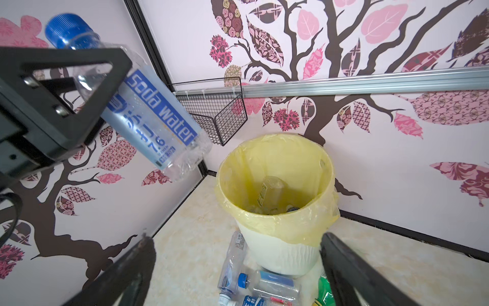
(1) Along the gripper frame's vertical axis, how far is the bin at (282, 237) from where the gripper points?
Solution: It's 195 mm down.
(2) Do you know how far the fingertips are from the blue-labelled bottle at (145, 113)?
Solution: 125 mm from the fingertips.
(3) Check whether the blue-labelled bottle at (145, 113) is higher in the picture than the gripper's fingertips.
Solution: Yes.
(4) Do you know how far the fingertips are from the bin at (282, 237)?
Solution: 259 mm from the fingertips.
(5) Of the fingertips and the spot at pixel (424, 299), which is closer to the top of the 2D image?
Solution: The fingertips are closer to the top edge than the spot at pixel (424, 299).
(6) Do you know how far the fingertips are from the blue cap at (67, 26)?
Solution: 202 mm from the fingertips.
